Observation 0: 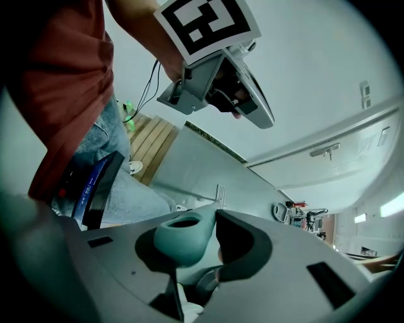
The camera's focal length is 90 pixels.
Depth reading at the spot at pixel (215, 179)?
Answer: 1.075 meters.
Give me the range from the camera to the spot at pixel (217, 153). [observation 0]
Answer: 1.190 meters.
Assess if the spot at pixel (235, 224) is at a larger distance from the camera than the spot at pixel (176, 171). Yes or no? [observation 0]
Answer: No.
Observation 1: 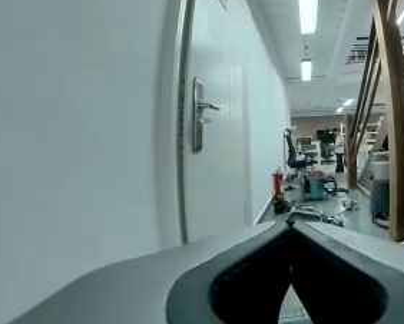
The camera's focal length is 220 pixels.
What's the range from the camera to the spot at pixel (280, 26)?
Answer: 2.491 meters.
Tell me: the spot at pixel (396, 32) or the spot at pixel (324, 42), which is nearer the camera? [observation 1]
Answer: The spot at pixel (396, 32).
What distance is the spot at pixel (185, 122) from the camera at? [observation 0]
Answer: 1.045 meters.
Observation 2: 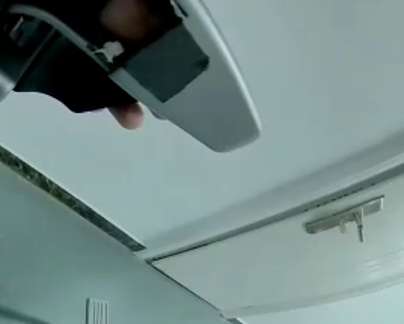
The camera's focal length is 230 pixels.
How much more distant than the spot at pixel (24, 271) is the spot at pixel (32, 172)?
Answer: 0.235 meters.
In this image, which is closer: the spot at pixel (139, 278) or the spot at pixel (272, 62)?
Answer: The spot at pixel (272, 62).
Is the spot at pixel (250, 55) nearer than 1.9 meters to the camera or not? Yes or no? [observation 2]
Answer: Yes.
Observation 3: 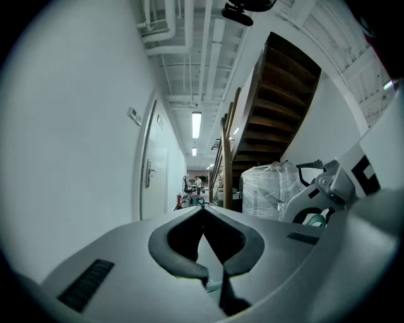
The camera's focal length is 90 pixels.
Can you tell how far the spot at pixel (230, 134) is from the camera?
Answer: 2.209 meters.
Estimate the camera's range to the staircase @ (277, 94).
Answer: 1.210 meters.
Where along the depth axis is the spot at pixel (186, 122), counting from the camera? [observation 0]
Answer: 1.041 meters.
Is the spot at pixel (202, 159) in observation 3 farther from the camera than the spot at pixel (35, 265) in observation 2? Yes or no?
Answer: Yes.
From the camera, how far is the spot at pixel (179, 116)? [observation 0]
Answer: 0.996 meters.
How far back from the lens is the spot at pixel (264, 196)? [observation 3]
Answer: 1.056 meters.
